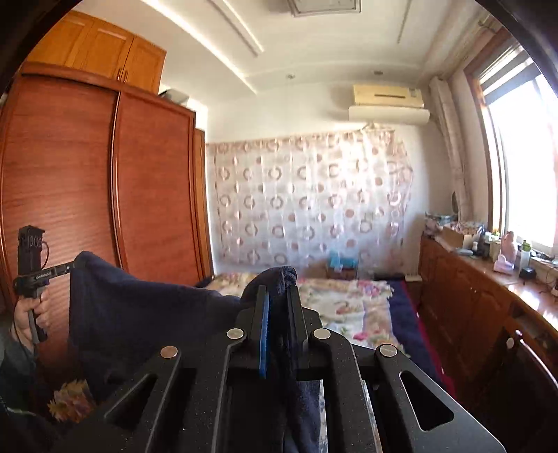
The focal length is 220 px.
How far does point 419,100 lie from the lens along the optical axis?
5.065 ft

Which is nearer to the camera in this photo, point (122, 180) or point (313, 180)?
point (122, 180)

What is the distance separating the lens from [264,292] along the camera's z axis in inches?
4.45

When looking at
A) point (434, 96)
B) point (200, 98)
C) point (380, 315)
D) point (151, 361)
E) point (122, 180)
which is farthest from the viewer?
point (200, 98)

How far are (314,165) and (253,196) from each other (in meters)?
0.745

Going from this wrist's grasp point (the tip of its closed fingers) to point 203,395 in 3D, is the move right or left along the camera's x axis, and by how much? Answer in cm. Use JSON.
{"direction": "left", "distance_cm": 2.3}

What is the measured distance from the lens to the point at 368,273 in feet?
6.793

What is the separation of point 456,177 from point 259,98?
224.9 cm

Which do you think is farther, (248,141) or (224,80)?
(248,141)

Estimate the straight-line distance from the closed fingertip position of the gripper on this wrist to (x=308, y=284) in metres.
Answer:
1.461

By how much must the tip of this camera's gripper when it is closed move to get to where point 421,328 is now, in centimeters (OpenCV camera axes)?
(71.6, 41.5, 72.2)

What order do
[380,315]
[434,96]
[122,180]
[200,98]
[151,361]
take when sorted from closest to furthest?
[151,361], [122,180], [380,315], [434,96], [200,98]

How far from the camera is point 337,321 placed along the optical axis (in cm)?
105.3

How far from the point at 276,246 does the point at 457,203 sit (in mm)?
1986

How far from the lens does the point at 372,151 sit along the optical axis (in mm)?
1918

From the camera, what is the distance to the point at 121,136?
2.690ft

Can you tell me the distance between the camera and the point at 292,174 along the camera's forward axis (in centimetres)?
219.7

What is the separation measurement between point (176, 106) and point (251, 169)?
1.200 metres

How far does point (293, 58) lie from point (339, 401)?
7.488 ft

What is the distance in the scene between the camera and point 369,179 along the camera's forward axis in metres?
1.985

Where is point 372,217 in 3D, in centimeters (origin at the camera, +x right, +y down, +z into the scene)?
(94.4, -20.7, 204.1)

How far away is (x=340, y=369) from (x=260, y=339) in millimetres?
34

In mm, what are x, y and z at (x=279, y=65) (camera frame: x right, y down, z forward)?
(6, -1695, 1640)

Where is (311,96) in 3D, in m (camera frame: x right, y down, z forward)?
(0.359, -1.545, 1.987)

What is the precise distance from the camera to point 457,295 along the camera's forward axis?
112.8 centimetres

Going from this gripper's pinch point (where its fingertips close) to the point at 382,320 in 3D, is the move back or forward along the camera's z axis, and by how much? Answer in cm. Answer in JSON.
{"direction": "forward", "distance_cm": 86.8}
